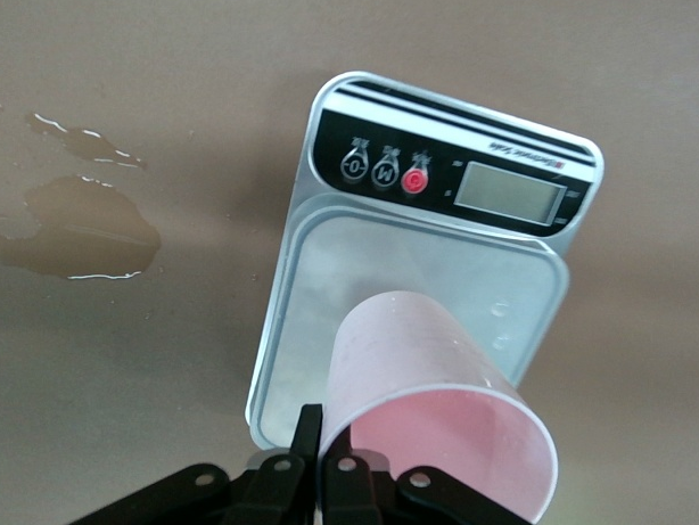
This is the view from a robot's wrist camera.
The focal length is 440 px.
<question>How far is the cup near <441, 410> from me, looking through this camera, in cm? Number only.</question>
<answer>19.7</answer>
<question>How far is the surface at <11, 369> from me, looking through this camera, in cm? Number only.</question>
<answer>23.7</answer>
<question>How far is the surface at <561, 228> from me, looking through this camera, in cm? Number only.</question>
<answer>23.3</answer>
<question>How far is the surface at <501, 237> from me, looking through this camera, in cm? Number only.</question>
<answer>22.7</answer>
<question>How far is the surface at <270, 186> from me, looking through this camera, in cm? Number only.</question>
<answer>21.6</answer>
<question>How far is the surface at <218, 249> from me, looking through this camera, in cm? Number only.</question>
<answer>22.6</answer>
